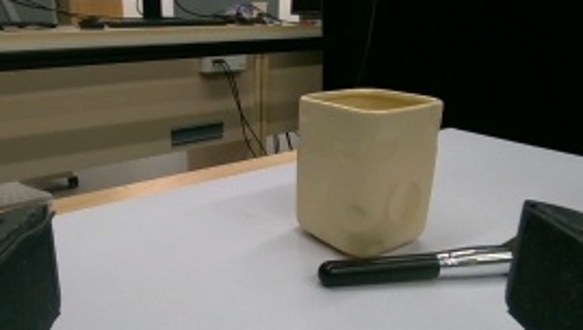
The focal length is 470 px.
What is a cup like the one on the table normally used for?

It is normally used for holding drinks.

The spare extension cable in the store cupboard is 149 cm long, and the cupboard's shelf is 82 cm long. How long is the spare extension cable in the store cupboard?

149 cm

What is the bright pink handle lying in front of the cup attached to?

The handle is black, not pink; it joins a silver metal section.

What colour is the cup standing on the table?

Cream

In terms of distance from the camera, by what margin does the point at (291,127) exceed the brush handle at (382,270)?

about 161.6 cm

